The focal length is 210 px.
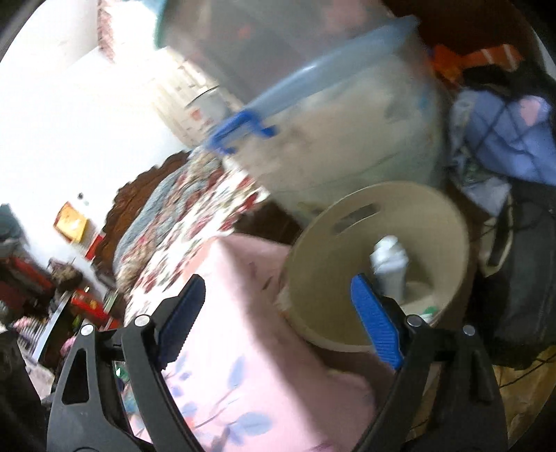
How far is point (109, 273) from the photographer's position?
182.2 cm

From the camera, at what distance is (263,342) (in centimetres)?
19.9

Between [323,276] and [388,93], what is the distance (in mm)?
260

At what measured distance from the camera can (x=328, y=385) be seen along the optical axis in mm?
157

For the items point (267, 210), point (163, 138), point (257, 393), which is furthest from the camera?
point (163, 138)

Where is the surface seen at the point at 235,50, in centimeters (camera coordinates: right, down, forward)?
(-7.2, -29.9, 27.7)

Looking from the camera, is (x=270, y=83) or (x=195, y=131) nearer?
(x=270, y=83)

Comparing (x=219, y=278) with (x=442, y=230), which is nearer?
(x=442, y=230)

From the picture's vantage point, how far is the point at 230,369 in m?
0.199

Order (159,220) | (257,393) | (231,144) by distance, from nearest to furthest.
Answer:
(257,393), (231,144), (159,220)

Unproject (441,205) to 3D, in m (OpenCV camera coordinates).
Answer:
(0.182, -0.020, 0.187)

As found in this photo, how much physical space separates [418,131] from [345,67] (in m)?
0.154

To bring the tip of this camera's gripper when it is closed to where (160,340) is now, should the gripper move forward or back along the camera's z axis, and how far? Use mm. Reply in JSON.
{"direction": "back", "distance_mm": 68}

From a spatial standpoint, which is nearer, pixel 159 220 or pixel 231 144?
pixel 231 144

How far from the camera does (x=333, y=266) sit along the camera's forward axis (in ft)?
1.057

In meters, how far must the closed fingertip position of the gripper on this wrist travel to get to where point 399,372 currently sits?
0.091

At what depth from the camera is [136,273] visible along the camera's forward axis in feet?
4.142

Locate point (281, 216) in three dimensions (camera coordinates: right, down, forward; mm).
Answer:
(13, -21, 656)

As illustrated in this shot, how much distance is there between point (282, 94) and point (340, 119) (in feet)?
0.241

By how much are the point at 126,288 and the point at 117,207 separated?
1159 mm

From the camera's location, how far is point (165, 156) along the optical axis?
2.211 metres

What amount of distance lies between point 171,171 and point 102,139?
101.5cm

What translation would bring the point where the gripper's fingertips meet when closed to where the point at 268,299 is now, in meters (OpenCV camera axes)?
(-0.014, 0.074, 0.170)

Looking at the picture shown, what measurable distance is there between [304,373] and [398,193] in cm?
24.3

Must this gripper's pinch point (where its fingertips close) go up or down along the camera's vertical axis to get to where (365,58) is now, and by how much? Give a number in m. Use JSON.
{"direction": "up", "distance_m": 0.186}

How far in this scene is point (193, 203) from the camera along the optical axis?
1.461 meters

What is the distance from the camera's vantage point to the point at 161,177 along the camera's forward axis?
7.075 feet
